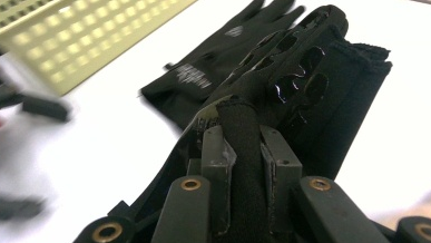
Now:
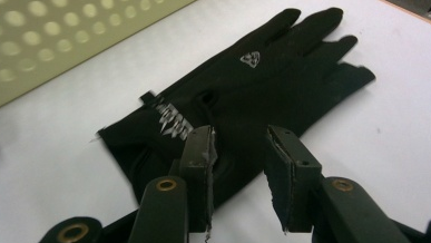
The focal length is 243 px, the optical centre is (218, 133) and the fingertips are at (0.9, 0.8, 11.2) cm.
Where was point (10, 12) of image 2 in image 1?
[74, 24]
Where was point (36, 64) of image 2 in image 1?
[89, 59]
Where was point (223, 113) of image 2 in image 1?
[220, 65]
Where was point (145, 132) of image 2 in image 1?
[172, 82]
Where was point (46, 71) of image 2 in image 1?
[95, 64]
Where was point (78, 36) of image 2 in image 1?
[114, 37]
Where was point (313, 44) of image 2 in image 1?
[275, 16]
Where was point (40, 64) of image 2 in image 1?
[91, 58]
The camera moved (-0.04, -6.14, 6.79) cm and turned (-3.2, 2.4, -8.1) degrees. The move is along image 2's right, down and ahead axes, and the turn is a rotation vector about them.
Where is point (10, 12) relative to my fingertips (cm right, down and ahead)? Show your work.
In image 1: (74, 24)
Lens distortion: small
With the camera's turn undone = (74, 24) rotated by (3.2, -2.4, 8.1) degrees = (74, -17)
Disparity in x = 74 - 10 = 64 px
Pixels from centre = 74 - 218 = -144 px
Depth = (focal length * move right - pixels from centre * move ahead) / disparity = (243 * (-0.04) - (-144) * 6.79) / 64 = (-9.72 - (-977.76)) / 64 = 968.04 / 64 = 15.1 cm
Right of the camera = (x - centre x) * depth / focal length = (10 - 218) * 15.1 / 243 = -12.9 cm
Down from the camera = (y - centre y) * depth / focal length = (12 - 133) * 15.1 / 243 = -7.5 cm
Offset = (right, down, depth) - fingertips = (-12.9, -7.5, 15.1) - (0.9, 0.8, 11.2) = (-13.8, -8.3, 3.9) cm
Between the fingers? no
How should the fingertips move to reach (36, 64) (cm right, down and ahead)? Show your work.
In image 1: (89, 59)
Lens distortion: small
With the camera's turn undone = (89, 59) rotated by (3.2, -2.4, 8.1) degrees = (86, 23)
Disparity in x = 86 - 36 = 50 px
Pixels from centre = 86 - 218 = -132 px
Depth = (focal length * move right - pixels from centre * move ahead) / disparity = (243 * (-0.04) - (-132) * 6.79) / 50 = (-9.72 - (-896.28)) / 50 = 886.56 / 50 = 17.7 cm
Right of the camera: about -13.5 cm
Down from the camera: about -5.1 cm
Offset = (right, down, depth) - fingertips = (-13.5, -5.1, 17.7) - (0.9, 0.8, 11.2) = (-14.4, -5.9, 6.5) cm
Between the fingers? no
